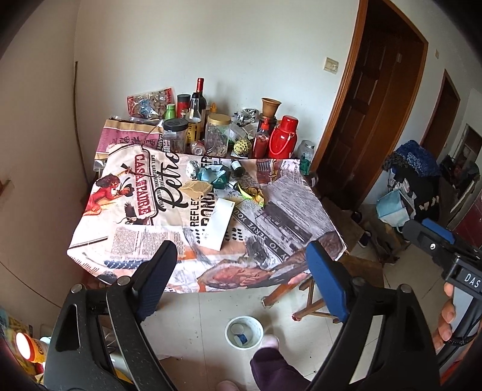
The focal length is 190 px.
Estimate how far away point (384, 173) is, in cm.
138.2
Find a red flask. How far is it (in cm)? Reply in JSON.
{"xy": [283, 137], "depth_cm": 68.4}
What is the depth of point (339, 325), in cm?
88.2
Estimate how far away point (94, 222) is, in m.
0.392
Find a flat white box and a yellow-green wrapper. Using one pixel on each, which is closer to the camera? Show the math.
Flat white box: pixel (218, 224), depth: about 45.6 cm
Yellow-green wrapper: pixel (253, 194), depth: about 54.2 cm
Depths: 45.6 < 54.2
Answer: flat white box
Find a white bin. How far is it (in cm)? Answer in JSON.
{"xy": [244, 332], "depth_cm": 81.8}
